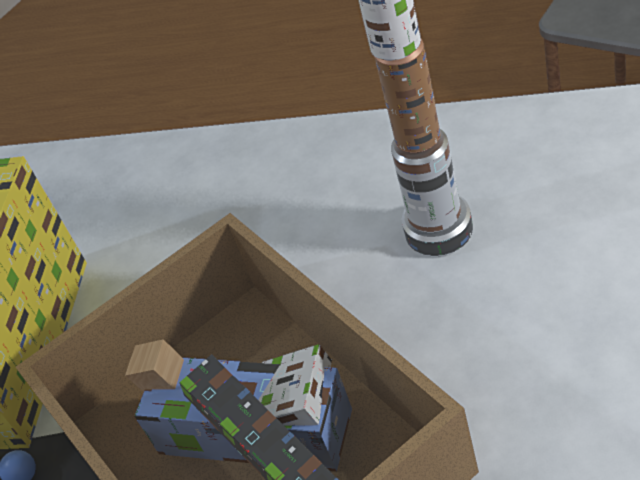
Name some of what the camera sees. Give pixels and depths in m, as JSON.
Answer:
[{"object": "box", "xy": [297, 386], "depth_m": 1.067}, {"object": "ball", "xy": [17, 466], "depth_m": 1.158}]

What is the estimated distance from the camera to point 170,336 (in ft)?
4.12

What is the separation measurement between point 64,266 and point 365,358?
0.46m

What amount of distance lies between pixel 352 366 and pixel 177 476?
0.745ft

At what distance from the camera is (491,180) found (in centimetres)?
134.1

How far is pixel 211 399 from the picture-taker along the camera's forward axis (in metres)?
1.04

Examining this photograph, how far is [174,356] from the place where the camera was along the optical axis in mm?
1133

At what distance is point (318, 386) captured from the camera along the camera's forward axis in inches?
42.21

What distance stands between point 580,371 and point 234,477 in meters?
0.39

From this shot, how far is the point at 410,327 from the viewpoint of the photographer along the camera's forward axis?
121.1 cm

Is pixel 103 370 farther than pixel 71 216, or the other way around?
pixel 71 216

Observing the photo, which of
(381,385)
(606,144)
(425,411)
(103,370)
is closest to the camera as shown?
(425,411)

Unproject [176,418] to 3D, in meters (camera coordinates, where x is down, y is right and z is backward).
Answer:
(0.188, -0.151, -1.095)

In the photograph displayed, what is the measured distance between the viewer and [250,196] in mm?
1425

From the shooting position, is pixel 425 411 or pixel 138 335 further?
pixel 138 335

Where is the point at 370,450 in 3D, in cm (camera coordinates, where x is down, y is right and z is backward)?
(22.4, 5.4, -110.9)

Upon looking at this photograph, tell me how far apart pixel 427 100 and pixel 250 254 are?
27.8 centimetres

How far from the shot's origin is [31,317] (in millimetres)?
1248
